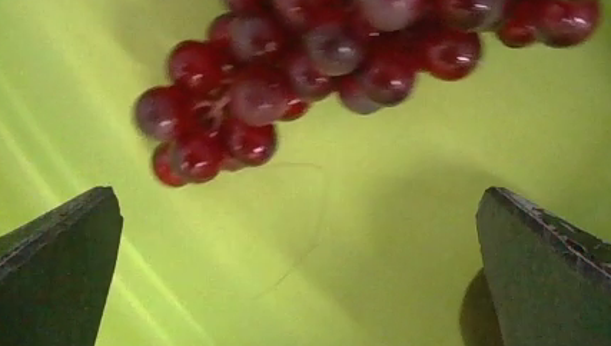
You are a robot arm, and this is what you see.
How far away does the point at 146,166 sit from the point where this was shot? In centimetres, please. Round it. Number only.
27
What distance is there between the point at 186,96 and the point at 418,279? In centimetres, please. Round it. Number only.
12
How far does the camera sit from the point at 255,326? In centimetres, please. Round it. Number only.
27
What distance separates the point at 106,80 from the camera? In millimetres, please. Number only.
264
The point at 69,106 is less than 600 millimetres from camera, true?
Yes.
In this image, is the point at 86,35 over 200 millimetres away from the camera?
Yes.
